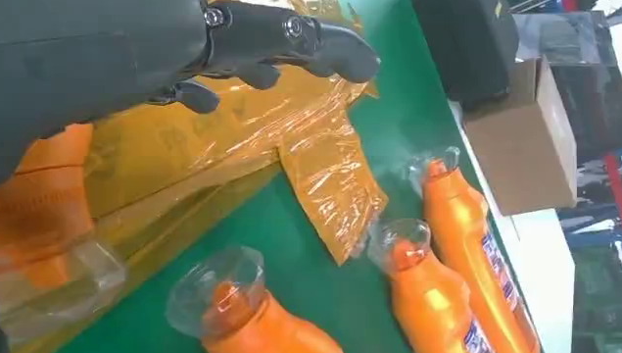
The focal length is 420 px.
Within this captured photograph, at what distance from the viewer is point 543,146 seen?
0.75m

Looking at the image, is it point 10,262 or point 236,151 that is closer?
point 10,262

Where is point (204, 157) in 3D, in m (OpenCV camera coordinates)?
(-0.075, -0.013, 0.290)

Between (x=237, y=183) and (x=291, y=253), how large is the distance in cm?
7.6

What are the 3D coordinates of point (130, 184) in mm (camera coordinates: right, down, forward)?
(-107, 5, 241)

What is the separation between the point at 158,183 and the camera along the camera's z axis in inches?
10.08

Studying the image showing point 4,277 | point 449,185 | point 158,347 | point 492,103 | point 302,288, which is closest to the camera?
point 4,277

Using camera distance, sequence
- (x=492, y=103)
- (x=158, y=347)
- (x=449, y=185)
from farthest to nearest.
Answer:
(x=492, y=103) → (x=449, y=185) → (x=158, y=347)

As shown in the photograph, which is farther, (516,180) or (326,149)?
(516,180)

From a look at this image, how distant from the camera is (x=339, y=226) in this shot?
397 mm

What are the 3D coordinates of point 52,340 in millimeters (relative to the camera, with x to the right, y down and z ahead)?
(-126, 80, 193)

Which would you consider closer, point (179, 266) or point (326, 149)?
point (179, 266)

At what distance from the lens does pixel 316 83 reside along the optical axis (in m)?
0.42

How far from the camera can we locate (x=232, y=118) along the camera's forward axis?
1.048ft

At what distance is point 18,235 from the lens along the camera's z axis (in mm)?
143

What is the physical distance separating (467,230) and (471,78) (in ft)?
1.09

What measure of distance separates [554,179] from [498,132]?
0.13 meters

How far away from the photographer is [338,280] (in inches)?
15.18

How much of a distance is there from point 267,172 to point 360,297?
160 mm

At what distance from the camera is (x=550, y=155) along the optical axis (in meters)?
0.75

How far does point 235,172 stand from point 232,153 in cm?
1.4

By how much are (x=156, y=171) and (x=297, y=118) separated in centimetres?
16.2

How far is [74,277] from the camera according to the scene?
152 millimetres
